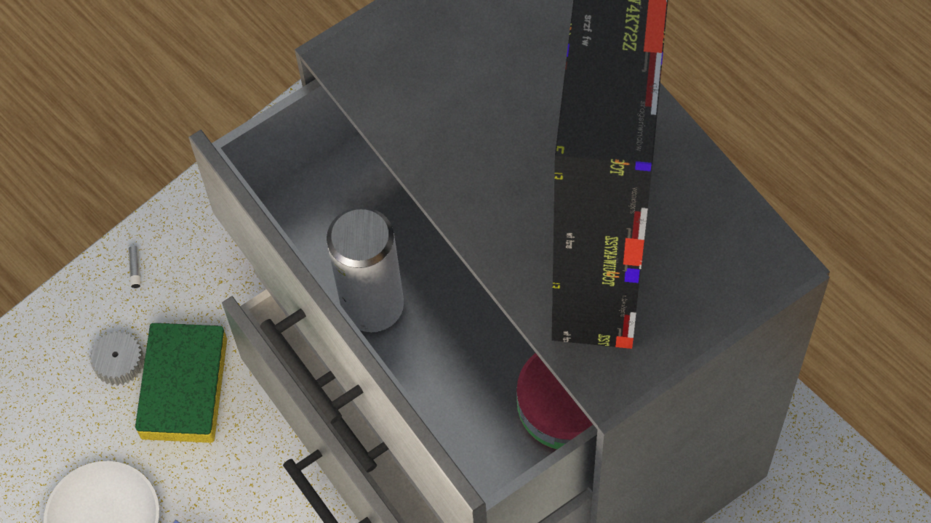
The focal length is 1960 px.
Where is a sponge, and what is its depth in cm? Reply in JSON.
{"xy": [181, 383], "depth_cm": 192.7}
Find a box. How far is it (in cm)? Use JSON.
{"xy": [604, 168], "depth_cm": 122.2}
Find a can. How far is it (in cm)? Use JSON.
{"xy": [366, 268], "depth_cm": 152.6}
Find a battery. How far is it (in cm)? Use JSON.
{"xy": [134, 266], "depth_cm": 200.6}
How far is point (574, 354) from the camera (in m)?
1.470
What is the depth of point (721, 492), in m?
1.829
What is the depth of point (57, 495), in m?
1.885
